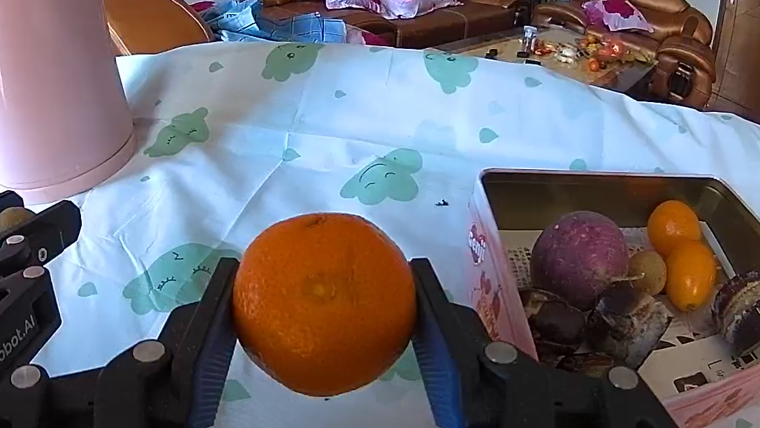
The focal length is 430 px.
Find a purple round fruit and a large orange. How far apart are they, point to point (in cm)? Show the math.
Purple round fruit: at (580, 258), depth ≈ 16.5 cm
Large orange: at (325, 302), depth ≈ 8.7 cm
Difference across the image ≈ 11.7 cm
Depth difference = 16.5 - 8.7 = 7.8 cm
Total distance = sqrt(difference across the image^2 + depth difference^2) = sqrt(11.7^2 + 7.8^2) = 14.1 cm
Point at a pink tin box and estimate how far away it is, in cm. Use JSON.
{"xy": [483, 260], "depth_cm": 18.7}
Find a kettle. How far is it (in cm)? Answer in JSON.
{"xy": [30, 54], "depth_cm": 24.3}
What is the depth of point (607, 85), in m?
1.411
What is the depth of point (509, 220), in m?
0.239
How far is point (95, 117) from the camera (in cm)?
29.4
